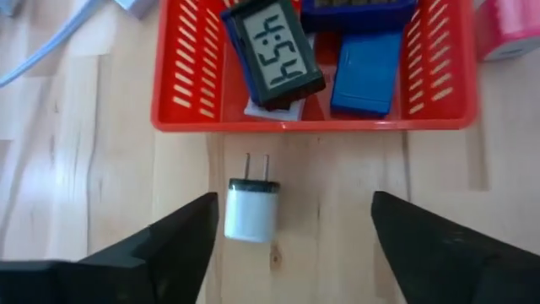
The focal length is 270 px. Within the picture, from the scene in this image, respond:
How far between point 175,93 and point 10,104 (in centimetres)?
19.1

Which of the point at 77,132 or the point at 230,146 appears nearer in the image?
the point at 230,146

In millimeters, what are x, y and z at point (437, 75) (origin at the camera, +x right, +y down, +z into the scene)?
(84, -40, 137)

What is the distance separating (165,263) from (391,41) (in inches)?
6.40

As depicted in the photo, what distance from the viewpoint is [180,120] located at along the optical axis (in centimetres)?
15.4

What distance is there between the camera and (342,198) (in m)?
0.172

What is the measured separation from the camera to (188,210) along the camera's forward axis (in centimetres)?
8.4

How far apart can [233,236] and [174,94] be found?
0.085m

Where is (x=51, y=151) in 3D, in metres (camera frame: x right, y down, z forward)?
(-0.179, -0.002, 0.220)

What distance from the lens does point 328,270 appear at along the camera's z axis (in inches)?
6.65

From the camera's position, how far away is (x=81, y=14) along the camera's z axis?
0.226 metres

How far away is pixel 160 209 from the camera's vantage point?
0.195 metres

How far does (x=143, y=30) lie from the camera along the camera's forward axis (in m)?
0.216

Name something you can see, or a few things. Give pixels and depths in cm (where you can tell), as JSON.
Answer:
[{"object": "red tray", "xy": [181, 118]}, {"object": "small display clock", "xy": [272, 52], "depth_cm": 14.3}, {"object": "small white plug block", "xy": [251, 209], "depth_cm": 15.2}]

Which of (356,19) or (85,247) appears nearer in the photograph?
(356,19)

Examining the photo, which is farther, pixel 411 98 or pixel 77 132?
pixel 77 132

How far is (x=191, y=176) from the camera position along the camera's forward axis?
19.3cm

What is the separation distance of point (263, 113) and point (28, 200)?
0.683ft
